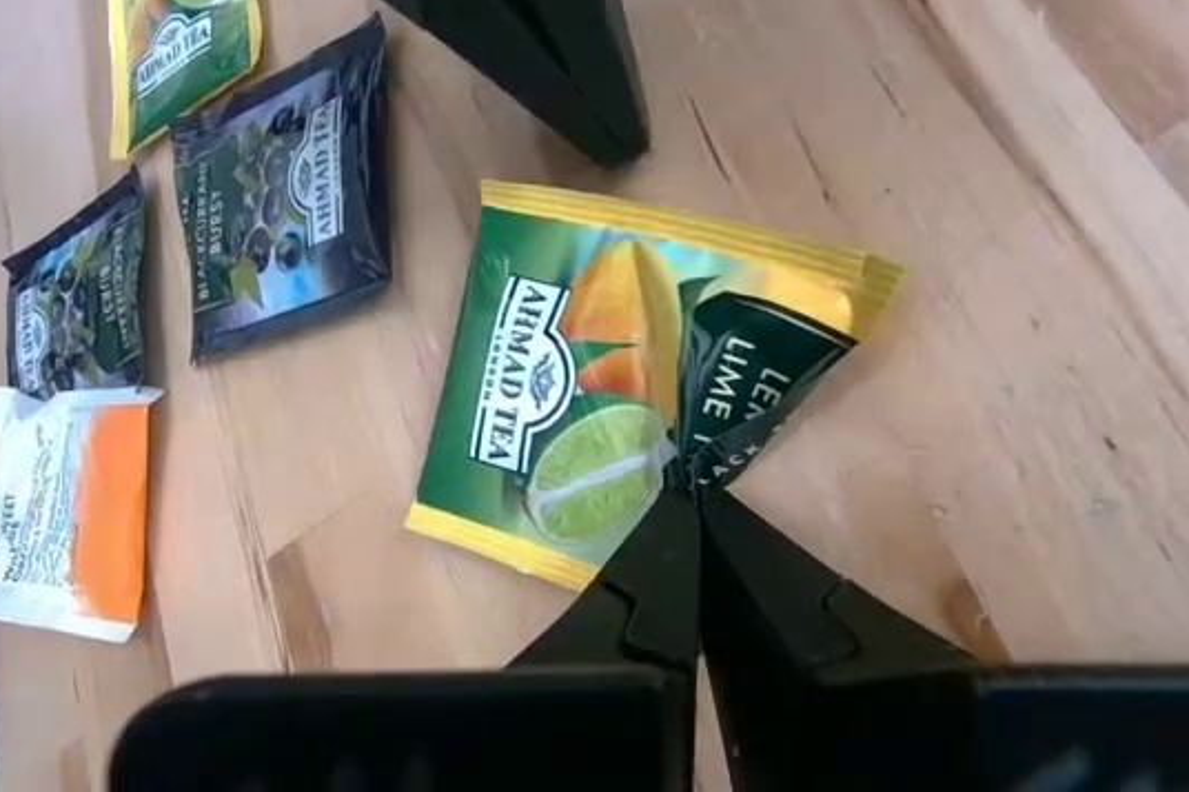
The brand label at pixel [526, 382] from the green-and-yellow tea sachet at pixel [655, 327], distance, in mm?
27mm.
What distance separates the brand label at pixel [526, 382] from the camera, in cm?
13.5cm.
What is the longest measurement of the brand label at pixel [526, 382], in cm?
3.5cm.
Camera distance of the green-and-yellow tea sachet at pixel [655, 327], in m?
0.124m.
